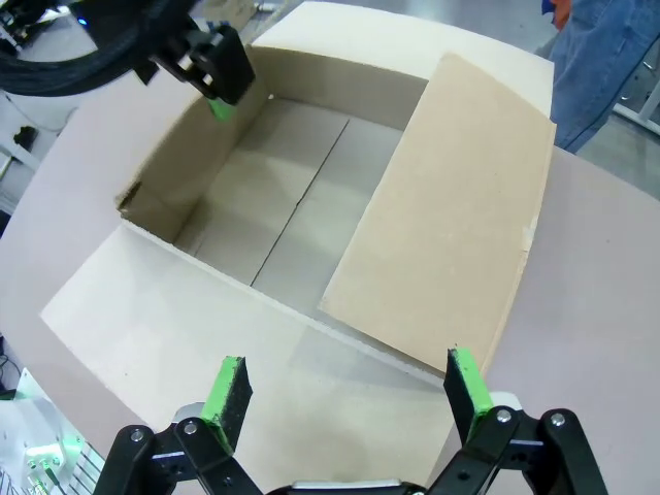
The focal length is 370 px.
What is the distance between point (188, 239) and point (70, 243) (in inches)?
8.77

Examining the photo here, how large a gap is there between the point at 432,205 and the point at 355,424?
0.496ft

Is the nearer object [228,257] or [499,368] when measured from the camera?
[499,368]

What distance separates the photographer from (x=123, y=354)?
0.25 m

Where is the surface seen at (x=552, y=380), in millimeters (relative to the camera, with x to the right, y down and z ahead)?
(217, 121, 306)

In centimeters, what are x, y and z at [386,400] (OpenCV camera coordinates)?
(3.6, 9.5, 23.1)

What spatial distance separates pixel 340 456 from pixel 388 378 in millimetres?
61

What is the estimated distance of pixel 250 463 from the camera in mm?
205

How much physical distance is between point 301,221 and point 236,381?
290 millimetres

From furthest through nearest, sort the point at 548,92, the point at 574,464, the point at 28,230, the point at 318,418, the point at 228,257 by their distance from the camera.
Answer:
the point at 28,230, the point at 228,257, the point at 548,92, the point at 318,418, the point at 574,464

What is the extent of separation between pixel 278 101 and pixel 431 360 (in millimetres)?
389

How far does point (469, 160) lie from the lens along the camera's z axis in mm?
251

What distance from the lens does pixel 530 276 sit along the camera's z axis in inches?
13.48

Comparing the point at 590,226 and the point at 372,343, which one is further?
the point at 590,226

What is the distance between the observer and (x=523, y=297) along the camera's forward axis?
0.34m

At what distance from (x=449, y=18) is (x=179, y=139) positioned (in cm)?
185.9

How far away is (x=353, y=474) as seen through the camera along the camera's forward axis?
202 millimetres

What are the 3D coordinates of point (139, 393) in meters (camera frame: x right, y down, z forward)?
(-0.136, 0.097, 0.228)

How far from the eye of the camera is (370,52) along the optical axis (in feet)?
1.15

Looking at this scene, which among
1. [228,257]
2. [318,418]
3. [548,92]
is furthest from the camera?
[228,257]

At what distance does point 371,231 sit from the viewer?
0.748 feet

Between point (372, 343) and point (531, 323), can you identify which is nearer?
point (372, 343)

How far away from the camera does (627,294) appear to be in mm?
314
